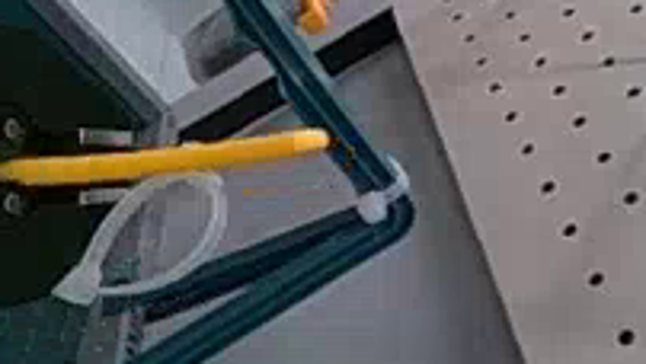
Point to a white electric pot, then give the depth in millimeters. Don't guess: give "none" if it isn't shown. none
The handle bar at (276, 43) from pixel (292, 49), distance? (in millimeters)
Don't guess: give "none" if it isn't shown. Approximately 4 mm.
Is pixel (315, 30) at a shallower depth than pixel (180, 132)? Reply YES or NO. YES
